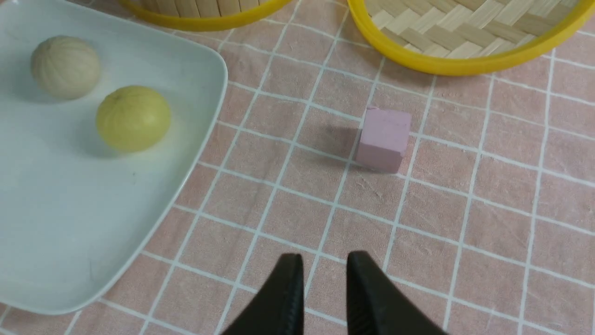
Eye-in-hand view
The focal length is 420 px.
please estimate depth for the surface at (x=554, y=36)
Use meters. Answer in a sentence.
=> The surface at (x=554, y=36) appears at a camera distance of 0.328 m.
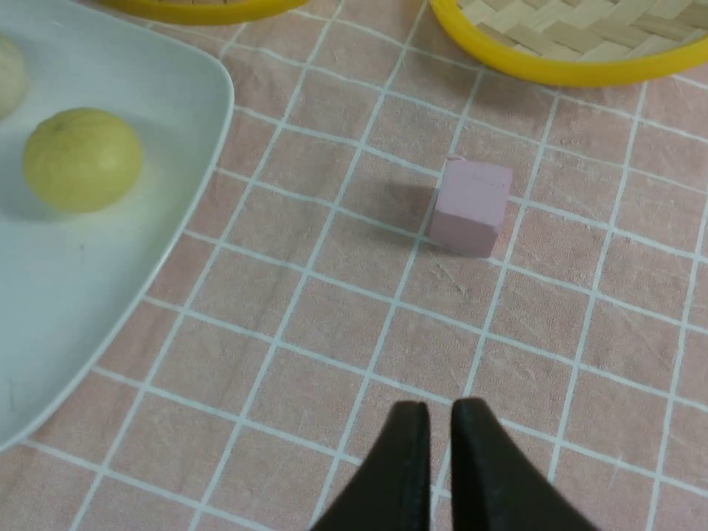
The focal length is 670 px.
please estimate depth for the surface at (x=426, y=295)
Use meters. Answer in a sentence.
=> The surface at (x=426, y=295) appears at a camera distance of 0.342 m.
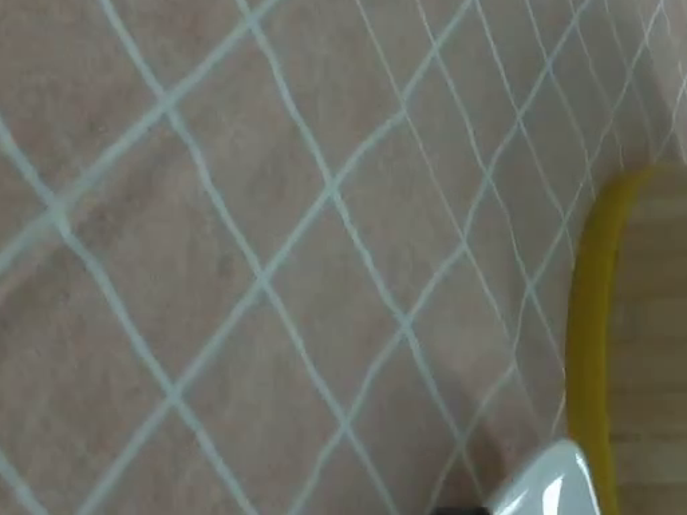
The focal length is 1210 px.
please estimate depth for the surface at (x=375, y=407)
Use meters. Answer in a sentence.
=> The surface at (x=375, y=407) appears at a camera distance of 0.325 m.
